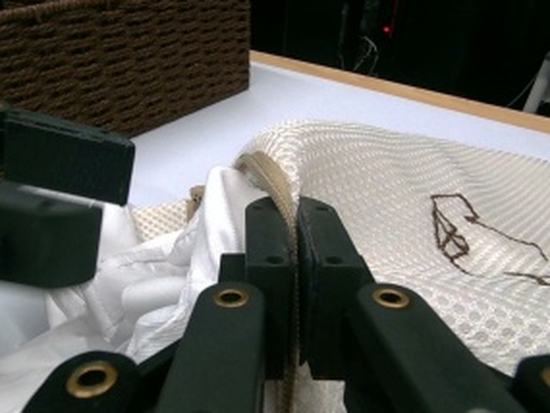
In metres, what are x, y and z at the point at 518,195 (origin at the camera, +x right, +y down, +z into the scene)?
(0.157, -0.007, 0.281)

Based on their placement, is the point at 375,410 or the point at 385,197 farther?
the point at 385,197

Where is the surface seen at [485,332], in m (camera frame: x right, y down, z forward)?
(0.089, 0.054, 0.183)

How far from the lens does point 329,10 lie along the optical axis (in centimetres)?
148.3

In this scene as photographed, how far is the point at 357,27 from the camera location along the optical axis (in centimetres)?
174.5

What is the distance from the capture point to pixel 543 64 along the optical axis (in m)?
1.380

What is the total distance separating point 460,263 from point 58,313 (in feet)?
0.708

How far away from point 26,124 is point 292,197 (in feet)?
0.293

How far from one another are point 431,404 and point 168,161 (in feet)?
1.065

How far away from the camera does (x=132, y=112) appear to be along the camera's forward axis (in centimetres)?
36.5

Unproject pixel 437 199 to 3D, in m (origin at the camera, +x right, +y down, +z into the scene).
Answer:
(0.096, -0.004, 0.255)

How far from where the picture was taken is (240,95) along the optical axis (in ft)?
1.504

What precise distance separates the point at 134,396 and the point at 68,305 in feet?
0.551

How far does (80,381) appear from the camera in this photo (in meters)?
0.056

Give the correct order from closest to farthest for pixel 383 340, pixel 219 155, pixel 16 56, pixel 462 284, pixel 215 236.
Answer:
1. pixel 383 340
2. pixel 215 236
3. pixel 462 284
4. pixel 16 56
5. pixel 219 155

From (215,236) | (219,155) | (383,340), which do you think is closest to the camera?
(383,340)

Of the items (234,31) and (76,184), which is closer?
(76,184)

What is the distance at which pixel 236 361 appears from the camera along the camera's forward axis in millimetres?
56

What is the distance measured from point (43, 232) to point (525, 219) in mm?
273

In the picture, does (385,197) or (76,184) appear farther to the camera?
(385,197)

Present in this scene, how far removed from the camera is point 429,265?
0.231 metres

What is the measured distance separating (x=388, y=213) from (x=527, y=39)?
1520 mm

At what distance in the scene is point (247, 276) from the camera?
0.257 ft
